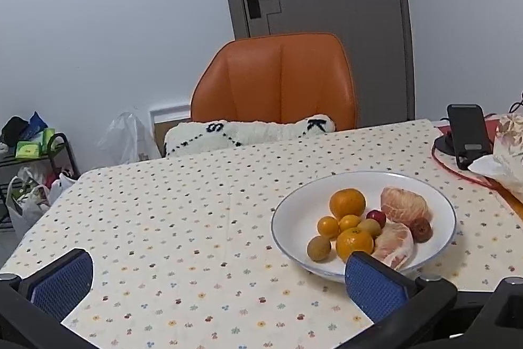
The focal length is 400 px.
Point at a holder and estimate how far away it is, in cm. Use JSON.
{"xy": [468, 132], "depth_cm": 52.2}
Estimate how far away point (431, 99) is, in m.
1.634
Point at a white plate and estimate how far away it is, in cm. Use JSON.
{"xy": [439, 201], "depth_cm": 39.6}
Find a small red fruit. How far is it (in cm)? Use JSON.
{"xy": [378, 217], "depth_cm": 41.2}
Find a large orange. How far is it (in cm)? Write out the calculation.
Position in the image: (347, 203)
Opposite edges: (329, 204), (366, 201)
Span in pixels = sqrt((366 - 329)^2 + (204 - 201)^2) = 37 px
Physical span ≈ 4.3 cm
Distance from the camera = focal length * physical span / span in pixels = 400 * 4.3 / 37 = 46.5 cm
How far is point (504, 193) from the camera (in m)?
0.425
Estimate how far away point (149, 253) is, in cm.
47.7
